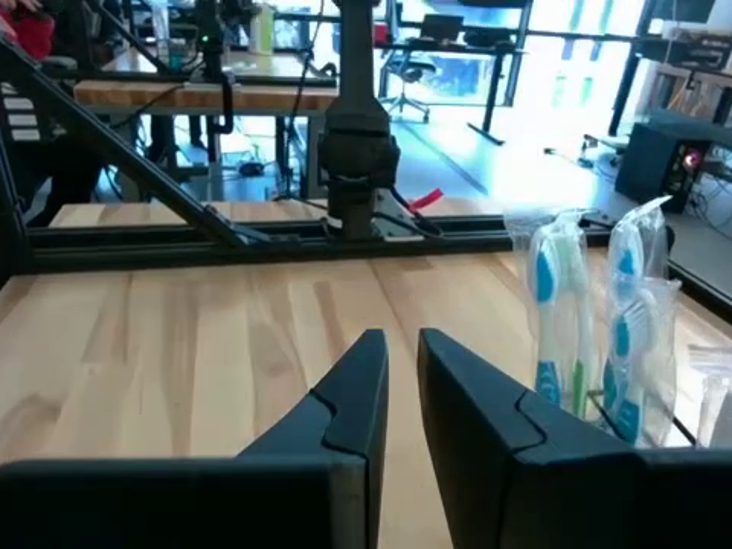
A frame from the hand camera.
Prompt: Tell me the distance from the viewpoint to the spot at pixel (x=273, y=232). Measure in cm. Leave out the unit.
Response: 59

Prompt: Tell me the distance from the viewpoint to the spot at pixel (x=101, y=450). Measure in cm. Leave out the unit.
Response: 32

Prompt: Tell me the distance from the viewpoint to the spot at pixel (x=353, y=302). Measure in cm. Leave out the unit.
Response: 50

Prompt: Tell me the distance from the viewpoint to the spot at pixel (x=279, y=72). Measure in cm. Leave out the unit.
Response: 156

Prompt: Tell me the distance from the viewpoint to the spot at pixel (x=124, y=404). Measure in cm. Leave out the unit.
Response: 36

